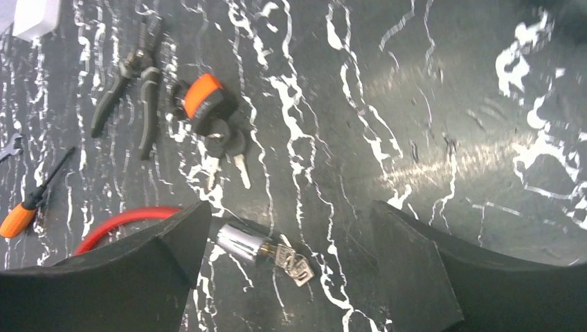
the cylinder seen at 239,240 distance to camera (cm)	23
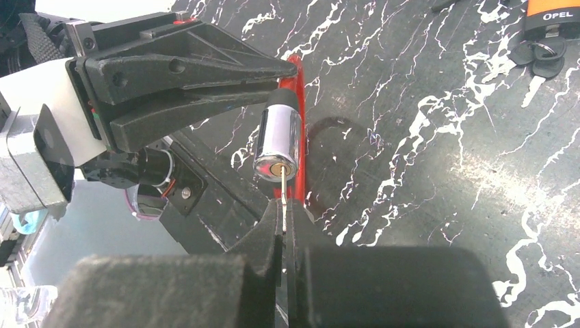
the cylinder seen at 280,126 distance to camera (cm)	16
